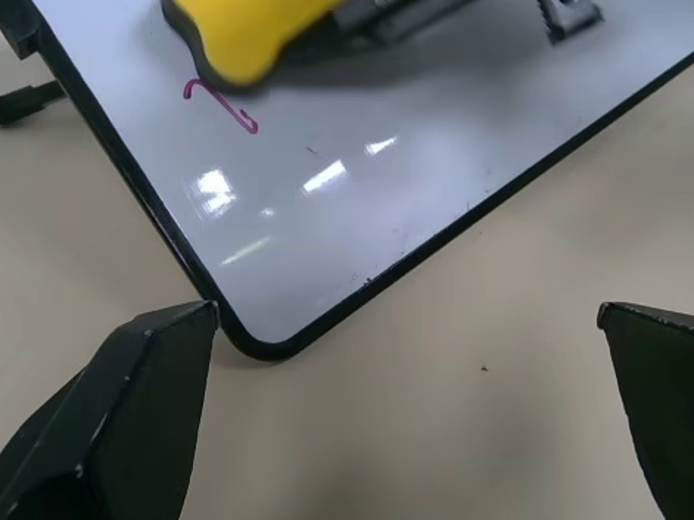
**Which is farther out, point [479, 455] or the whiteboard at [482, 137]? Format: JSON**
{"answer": "whiteboard at [482, 137]"}

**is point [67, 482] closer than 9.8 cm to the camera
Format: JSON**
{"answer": true}

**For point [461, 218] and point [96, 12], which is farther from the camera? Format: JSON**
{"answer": "point [461, 218]"}

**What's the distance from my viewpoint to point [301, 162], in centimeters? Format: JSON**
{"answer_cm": 16.8}

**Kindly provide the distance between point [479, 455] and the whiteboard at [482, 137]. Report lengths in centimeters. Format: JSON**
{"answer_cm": 10.6}

